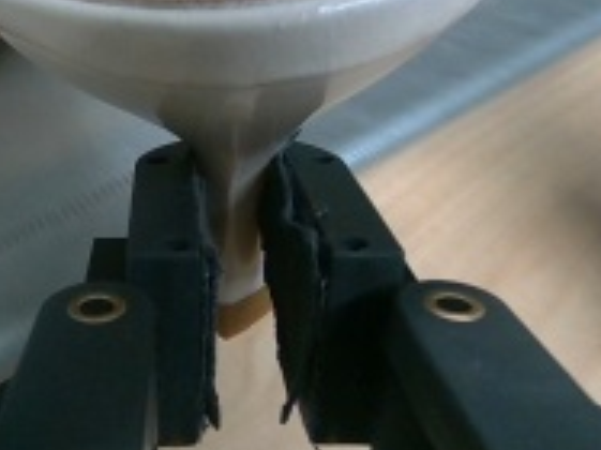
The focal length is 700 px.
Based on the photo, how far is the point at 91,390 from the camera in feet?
0.209

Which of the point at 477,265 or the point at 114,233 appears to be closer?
the point at 114,233

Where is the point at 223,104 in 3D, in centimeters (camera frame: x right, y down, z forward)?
(-1.1, -1.6, 9.3)

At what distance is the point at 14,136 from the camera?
168mm

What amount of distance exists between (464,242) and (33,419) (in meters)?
0.153

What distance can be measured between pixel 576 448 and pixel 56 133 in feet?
0.478

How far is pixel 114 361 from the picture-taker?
6.8cm

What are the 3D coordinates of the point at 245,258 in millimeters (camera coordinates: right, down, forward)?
(-10, 6, 120)

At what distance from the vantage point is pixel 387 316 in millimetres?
87

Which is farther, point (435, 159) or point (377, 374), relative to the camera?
point (435, 159)

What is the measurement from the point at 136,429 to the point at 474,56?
0.624 feet

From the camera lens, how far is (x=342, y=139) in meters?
0.195

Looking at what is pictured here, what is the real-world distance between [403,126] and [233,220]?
10.2 cm

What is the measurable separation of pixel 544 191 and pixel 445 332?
0.148m

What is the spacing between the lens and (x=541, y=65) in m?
0.231

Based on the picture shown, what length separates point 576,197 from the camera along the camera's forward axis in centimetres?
21.5

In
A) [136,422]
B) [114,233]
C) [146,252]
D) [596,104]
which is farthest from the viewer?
[596,104]

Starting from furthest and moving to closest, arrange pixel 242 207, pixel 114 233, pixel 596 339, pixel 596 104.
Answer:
pixel 596 104, pixel 596 339, pixel 114 233, pixel 242 207

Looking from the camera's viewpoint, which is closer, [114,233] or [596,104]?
[114,233]

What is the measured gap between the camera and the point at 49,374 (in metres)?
0.065

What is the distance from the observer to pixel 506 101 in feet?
0.740

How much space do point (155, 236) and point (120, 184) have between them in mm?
90

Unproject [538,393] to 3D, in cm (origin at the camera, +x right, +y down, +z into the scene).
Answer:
(2.1, 1.5, 6.8)
